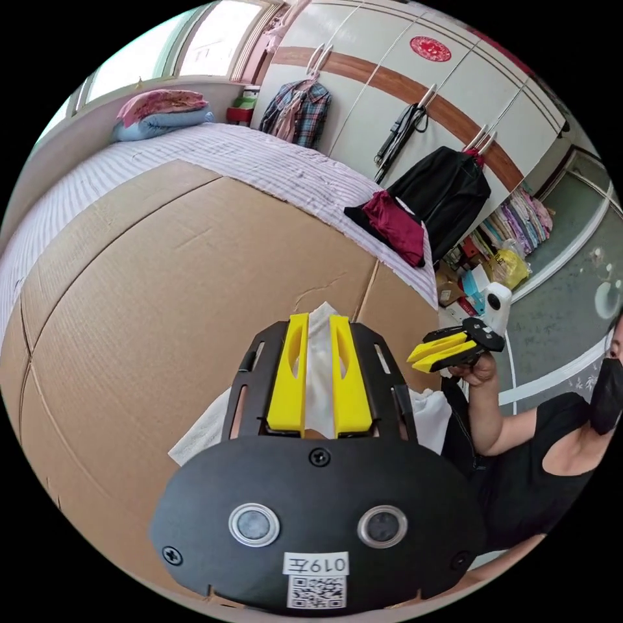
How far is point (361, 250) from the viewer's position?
0.549m

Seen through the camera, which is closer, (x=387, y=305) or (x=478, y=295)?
(x=387, y=305)

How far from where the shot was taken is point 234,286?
34.5 centimetres

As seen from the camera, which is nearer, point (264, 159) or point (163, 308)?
point (163, 308)

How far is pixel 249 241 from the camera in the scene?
411 mm

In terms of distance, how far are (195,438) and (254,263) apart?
1.156 ft

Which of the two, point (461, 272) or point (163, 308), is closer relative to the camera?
point (163, 308)

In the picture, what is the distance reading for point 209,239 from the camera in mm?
374

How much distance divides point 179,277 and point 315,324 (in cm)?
29.6

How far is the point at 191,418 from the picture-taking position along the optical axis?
0.706 feet

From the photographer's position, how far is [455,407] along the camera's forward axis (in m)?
0.411

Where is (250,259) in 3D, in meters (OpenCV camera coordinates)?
(-0.148, -0.127, 0.387)

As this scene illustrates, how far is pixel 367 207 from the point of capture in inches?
28.20

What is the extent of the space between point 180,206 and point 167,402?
51.4cm

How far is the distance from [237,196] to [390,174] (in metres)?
1.985

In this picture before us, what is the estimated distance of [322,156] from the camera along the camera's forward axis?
1.018 m

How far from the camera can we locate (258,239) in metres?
0.423

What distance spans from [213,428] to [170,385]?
99 mm

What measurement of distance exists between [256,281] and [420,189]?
6.650 ft

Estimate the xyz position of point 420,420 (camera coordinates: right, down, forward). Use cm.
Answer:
(21.6, 21.5, 30.6)

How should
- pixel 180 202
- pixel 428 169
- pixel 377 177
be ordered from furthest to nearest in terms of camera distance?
pixel 377 177, pixel 428 169, pixel 180 202

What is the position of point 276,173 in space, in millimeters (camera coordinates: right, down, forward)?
(-185, -664, 691)

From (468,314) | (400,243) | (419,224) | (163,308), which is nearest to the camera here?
(163,308)
